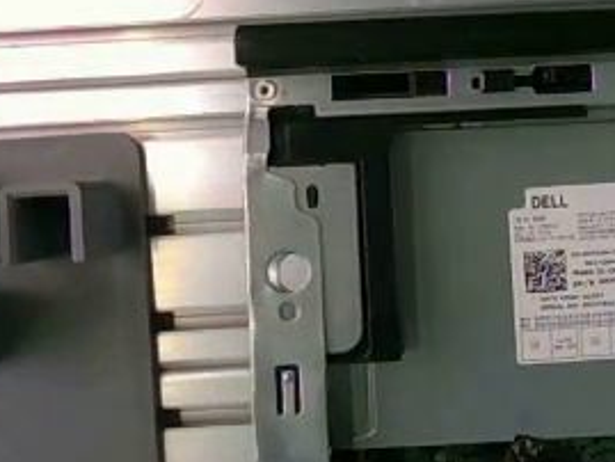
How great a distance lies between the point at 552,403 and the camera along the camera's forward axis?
0.709 feet

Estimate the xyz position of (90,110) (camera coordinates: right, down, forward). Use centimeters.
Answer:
(-8.9, -5.0, 38.8)

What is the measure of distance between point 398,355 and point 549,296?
39 mm

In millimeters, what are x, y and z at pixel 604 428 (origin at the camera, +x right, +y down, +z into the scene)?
(72, 48, 215)

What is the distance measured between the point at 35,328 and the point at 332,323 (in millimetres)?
215

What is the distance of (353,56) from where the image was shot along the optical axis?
0.673 ft

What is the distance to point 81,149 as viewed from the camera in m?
0.385

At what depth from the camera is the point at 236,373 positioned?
0.386m

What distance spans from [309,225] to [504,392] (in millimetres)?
62

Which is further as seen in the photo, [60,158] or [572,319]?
[60,158]

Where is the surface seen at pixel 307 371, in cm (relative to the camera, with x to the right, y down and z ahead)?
(0.1, 3.1, 21.0)

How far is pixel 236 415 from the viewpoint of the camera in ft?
1.275

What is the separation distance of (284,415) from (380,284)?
1.42 inches

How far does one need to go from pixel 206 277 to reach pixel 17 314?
0.077 m

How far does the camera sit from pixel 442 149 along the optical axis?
214 mm

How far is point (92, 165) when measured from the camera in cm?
38.5

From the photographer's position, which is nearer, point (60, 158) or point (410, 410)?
point (410, 410)

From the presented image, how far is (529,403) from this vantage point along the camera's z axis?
0.217 metres

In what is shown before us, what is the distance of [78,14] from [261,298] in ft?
0.729

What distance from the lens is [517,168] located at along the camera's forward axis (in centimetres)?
21.2
